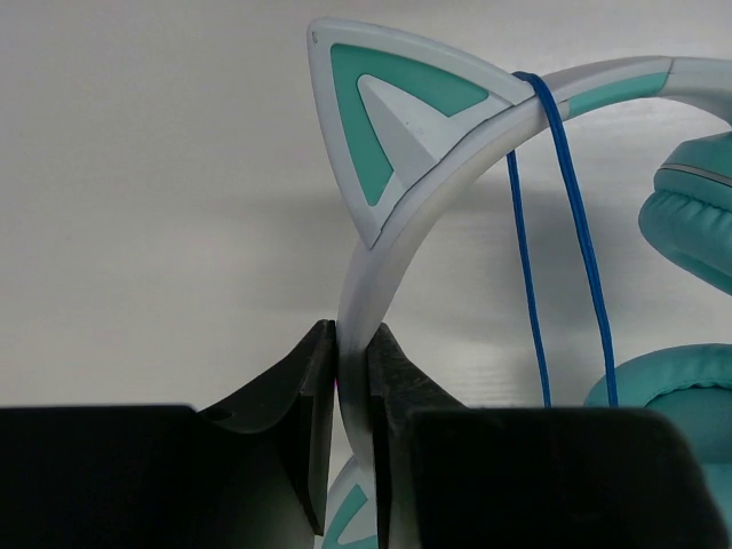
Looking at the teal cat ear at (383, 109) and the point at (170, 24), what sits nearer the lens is the teal cat ear at (383, 109).
